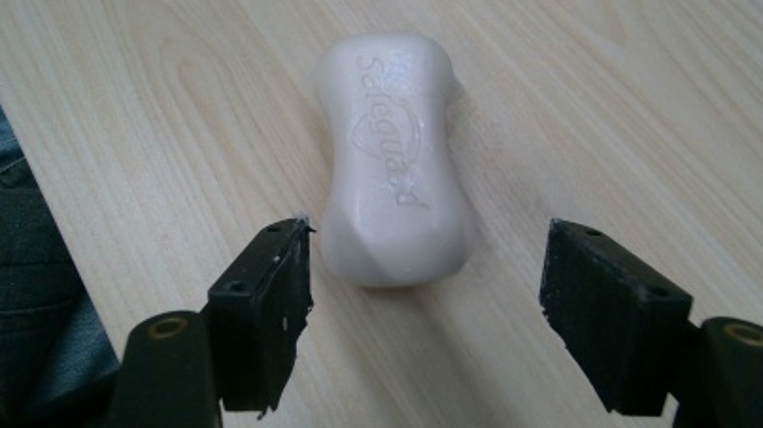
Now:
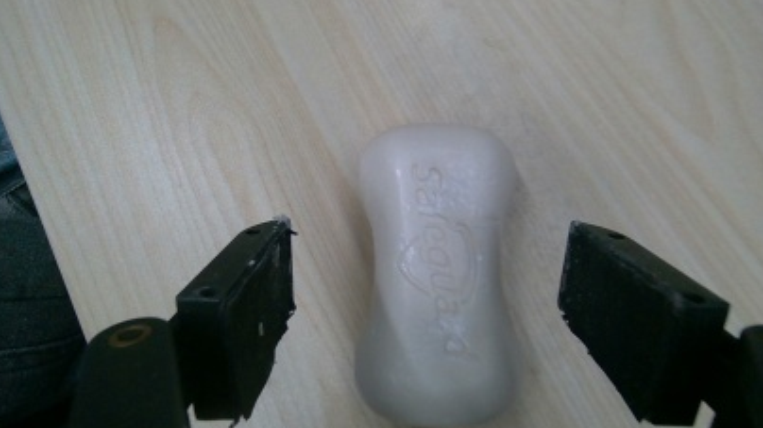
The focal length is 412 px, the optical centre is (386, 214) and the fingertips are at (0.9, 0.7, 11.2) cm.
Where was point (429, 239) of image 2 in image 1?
[376, 114]
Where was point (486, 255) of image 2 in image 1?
[428, 123]
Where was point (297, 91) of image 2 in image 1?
[258, 31]
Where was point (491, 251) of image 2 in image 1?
[433, 120]
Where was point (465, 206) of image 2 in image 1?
[406, 85]
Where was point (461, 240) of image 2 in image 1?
[405, 113]
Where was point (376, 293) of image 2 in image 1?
[335, 170]
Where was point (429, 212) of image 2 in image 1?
[375, 93]
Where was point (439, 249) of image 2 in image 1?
[385, 122]
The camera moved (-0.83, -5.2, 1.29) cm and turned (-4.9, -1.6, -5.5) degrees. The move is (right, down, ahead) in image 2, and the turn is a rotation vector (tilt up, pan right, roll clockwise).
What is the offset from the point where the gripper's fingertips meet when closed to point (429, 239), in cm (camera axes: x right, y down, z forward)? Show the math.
In image 1: (376, 114)
Lens distortion: small
With the camera's turn undone = (376, 114) rotated by (4.9, 1.6, 5.5) degrees = (399, 76)
Shift in y = 76 − 239 = -163 px
Pixels from centre = 76 − 214 = -138 px
Depth = (focal length × move down − pixels from centre × move ahead) ÷ shift = (412 × (-5.2) − (-138) × 1.29) ÷ (-163) = (-2142.4 − (-178.02)) ÷ (-163) = -1964.38 ÷ (-163) = 12.1 cm
Right of the camera = (x − centre x) × depth ÷ focal length = (429 − 386) × 12.1 ÷ 412 = 1.3 cm
Down from the camera = (y − centre y) × depth ÷ focal length = (239 − 214) × 12.1 ÷ 412 = 0.7 cm
From the fingertips = (right, down, depth) − fingertips = (1.3, 0.7, 12.1) − (0.9, 0.7, 11.2) = (0.4, 0.0, 0.9) cm
Would closing now pinch that exact spot? maybe
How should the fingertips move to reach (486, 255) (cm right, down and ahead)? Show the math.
In image 1: (428, 123)
Lens distortion: small
With the camera's turn undone = (428, 123) rotated by (4.9, 1.6, 5.5) degrees = (451, 90)
Shift in y = 90 − 255 = -165 px
Pixels from centre = 90 − 214 = -124 px
Depth = (focal length × move down − pixels from centre × move ahead) ÷ shift = (412 × (-5.2) − (-124) × 1.29) ÷ (-165) = (-2142.4 − (-159.96)) ÷ (-165) = -1982.44 ÷ (-165) = 12.0 cm
Right of the camera = (x − centre x) × depth ÷ focal length = (486 − 386) × 12.0 ÷ 412 = 2.9 cm
Down from the camera = (y − centre y) × depth ÷ focal length = (255 − 214) × 12.0 ÷ 412 = 1.2 cm
From the fingertips = (right, down, depth) − fingertips = (2.9, 1.2, 12.0) − (0.9, 0.7, 11.2) = (2.0, 0.5, 0.8) cm
Would closing now pinch that exact spot? maybe
